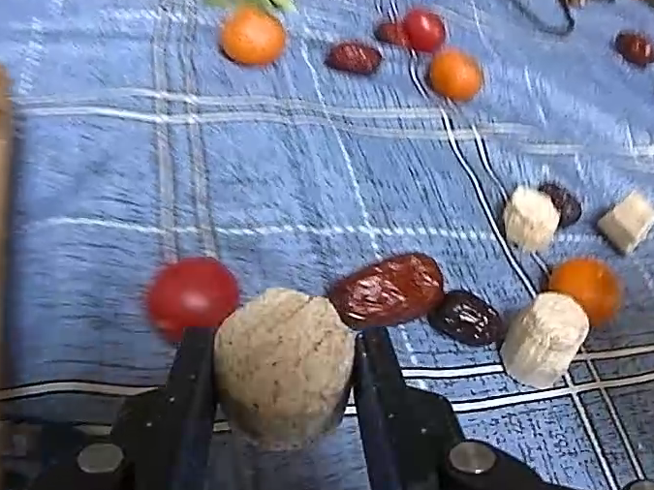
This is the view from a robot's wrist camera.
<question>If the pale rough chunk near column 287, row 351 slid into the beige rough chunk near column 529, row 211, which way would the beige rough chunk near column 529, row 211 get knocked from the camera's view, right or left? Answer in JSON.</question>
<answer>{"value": "right"}</answer>
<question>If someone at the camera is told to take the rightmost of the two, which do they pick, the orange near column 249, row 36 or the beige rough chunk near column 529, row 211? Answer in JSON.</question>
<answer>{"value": "the beige rough chunk"}</answer>
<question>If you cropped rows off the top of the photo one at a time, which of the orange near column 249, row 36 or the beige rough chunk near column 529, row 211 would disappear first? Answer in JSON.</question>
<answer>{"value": "the orange"}</answer>
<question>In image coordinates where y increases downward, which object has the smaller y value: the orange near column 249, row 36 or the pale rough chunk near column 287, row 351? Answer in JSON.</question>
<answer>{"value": "the orange"}</answer>
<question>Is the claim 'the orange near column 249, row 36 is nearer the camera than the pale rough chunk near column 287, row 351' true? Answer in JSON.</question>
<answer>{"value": "no"}</answer>
